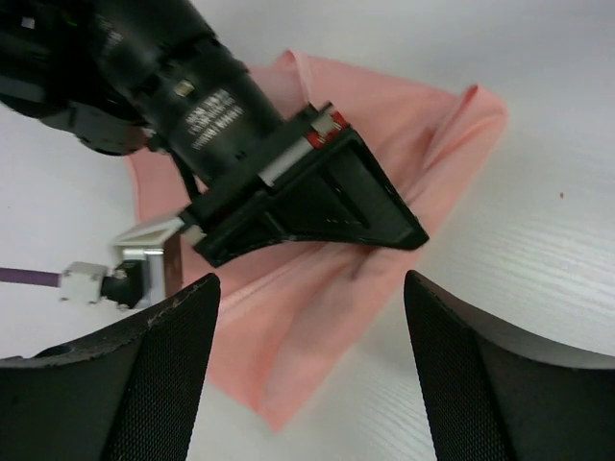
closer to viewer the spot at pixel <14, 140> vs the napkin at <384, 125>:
the napkin at <384, 125>
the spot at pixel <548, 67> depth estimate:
9 in
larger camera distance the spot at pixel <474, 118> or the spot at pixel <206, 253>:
the spot at pixel <474, 118>
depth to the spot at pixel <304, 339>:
10 in
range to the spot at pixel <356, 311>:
9 in
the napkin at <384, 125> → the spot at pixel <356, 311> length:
5 in
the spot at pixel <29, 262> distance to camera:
15 in
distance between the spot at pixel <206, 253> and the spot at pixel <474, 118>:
7 in
